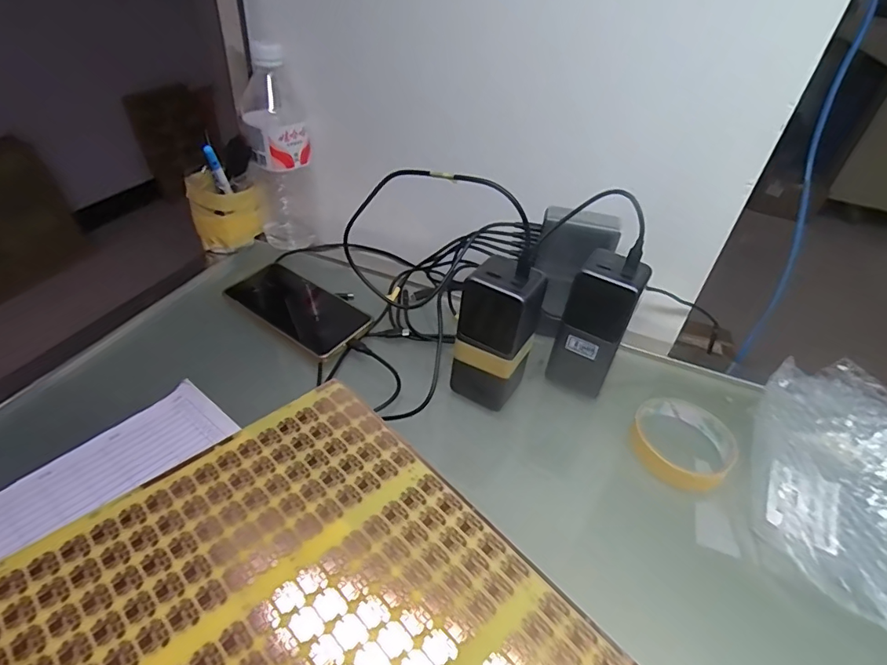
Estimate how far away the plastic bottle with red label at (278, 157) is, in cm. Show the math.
Endpoints: (257, 40), (300, 247)
Actual span ≈ 24.2 cm
Apparent span = √((300 - 257)² + (247 - 40)²) = 211 px
Focal length ≈ 490 px
Depth = focal length · actual span / apparent span = 490 · 24.2 / 211 = 56.2 cm
